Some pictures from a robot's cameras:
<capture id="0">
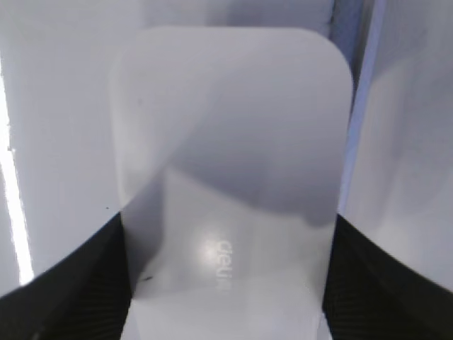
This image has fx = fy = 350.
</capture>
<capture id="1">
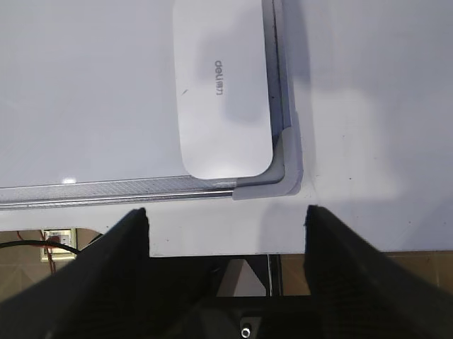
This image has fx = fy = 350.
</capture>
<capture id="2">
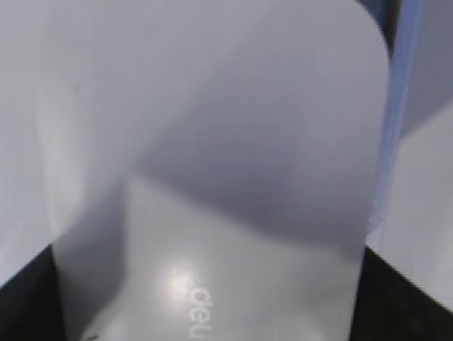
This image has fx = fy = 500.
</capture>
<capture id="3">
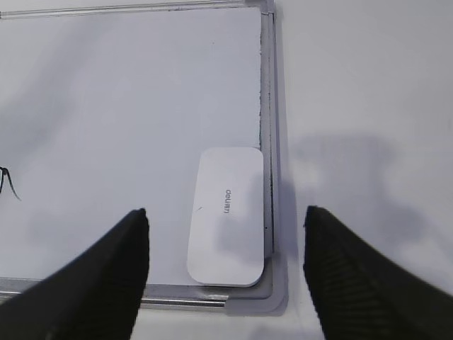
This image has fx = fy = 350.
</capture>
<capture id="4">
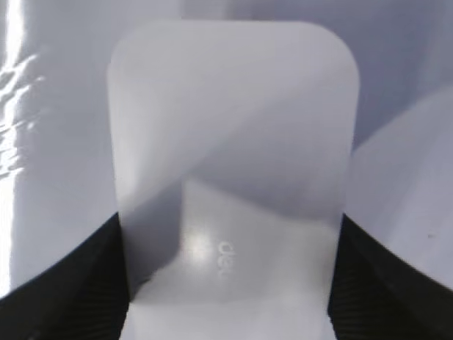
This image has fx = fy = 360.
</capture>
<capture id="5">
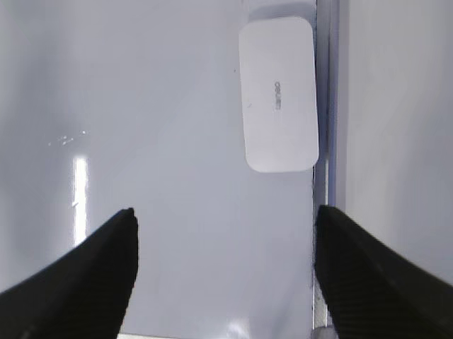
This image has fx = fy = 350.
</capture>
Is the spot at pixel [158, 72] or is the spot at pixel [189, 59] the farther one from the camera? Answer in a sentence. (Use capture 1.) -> The spot at pixel [158, 72] is further.
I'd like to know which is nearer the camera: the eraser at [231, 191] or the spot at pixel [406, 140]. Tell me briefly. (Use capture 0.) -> Looks like the eraser at [231, 191].
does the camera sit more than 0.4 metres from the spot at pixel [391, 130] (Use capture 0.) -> no
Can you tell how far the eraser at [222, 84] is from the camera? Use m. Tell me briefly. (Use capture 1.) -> Maybe 0.231 metres.
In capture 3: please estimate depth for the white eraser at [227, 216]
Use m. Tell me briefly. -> 0.299 metres.
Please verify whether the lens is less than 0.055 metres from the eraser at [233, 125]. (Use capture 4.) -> no
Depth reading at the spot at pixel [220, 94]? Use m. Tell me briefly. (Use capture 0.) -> Roughly 0.089 metres.
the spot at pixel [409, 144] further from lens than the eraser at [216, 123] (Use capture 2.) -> yes
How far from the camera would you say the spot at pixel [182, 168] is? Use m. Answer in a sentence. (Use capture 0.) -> Its depth is about 0.097 metres.
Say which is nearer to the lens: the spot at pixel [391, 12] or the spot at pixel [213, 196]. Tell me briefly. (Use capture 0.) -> the spot at pixel [213, 196]
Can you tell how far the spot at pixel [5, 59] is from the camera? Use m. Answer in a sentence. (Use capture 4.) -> It's 0.141 metres away.
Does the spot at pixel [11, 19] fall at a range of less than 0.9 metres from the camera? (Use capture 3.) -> yes
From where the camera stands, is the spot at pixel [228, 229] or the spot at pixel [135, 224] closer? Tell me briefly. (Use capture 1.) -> The spot at pixel [135, 224], by the look of it.
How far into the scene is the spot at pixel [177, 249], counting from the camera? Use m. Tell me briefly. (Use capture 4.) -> Depth: 0.106 metres.
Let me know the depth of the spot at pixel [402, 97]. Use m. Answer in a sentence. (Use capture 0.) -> The spot at pixel [402, 97] sits about 0.141 metres away.
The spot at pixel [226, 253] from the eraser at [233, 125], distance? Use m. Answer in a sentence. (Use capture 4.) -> That's roughly 0.039 metres.
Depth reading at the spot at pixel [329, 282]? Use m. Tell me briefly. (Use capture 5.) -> Approximately 0.108 metres.
